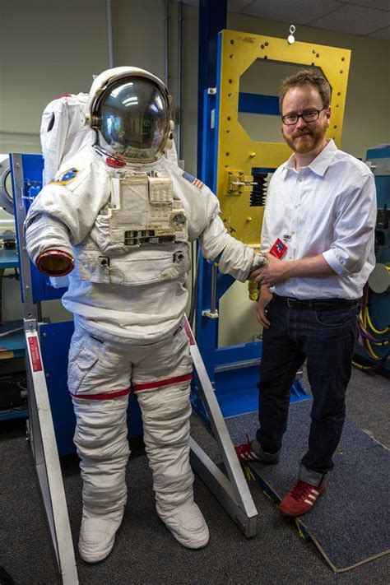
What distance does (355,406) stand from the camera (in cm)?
258

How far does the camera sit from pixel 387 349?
2.89 m

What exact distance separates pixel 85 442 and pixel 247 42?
1864mm

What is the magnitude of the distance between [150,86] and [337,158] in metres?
0.68

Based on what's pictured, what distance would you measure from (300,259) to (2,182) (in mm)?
1481

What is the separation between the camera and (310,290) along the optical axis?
4.95ft

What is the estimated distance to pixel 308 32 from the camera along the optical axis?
9.89 ft

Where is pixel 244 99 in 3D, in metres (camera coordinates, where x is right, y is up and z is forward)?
(0.26, 1.02, 2.18)

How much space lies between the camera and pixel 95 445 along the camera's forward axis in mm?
1465

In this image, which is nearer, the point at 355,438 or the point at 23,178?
the point at 23,178

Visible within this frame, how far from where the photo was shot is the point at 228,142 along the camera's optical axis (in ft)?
6.59

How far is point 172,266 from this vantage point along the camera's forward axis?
1403 mm

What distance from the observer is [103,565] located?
58.4 inches

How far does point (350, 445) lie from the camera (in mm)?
2164

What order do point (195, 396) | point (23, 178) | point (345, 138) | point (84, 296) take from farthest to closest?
point (345, 138) → point (195, 396) → point (23, 178) → point (84, 296)

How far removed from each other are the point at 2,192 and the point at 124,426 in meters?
1.29

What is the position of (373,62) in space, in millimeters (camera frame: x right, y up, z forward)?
(1416, 1816, 3273)

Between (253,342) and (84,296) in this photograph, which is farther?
(253,342)

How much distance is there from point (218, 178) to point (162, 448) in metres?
1.27

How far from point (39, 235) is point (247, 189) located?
46.2 inches

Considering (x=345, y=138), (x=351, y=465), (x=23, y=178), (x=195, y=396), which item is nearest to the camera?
(x=23, y=178)

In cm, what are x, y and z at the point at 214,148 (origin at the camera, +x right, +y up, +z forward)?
(10, 72, 208)

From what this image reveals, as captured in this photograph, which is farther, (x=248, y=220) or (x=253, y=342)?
(x=253, y=342)
